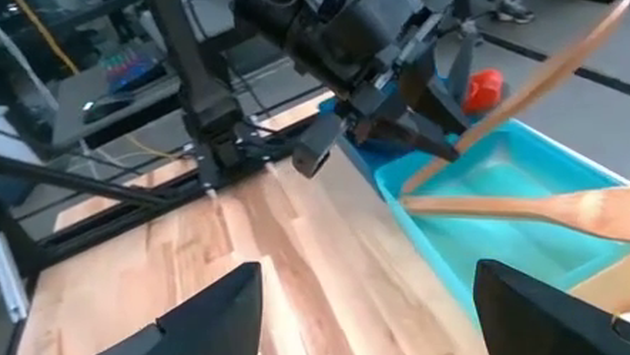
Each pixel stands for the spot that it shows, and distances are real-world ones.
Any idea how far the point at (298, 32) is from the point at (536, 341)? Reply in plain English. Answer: A straight line from the point at (298, 32) to the point at (536, 341) would be 298 mm long.
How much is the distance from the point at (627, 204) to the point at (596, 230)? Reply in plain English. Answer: The distance separating the point at (627, 204) and the point at (596, 230) is roughly 35 mm.
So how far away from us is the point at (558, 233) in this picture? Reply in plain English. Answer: In camera coordinates, the point at (558, 233) has a depth of 479 mm.
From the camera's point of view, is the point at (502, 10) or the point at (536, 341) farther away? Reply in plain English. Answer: Out of the point at (536, 341) and the point at (502, 10), the one further from the camera is the point at (502, 10).
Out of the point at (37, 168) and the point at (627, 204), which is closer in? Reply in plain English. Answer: Between the point at (37, 168) and the point at (627, 204), the one more in the foreground is the point at (627, 204).
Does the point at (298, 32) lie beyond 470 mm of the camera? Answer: no
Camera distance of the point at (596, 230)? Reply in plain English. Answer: The point at (596, 230) lies at roughly 376 mm from the camera.
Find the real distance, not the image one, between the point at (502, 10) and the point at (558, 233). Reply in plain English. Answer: Measured in 3D, the distance from the point at (502, 10) to the point at (558, 233) is 2984 mm.
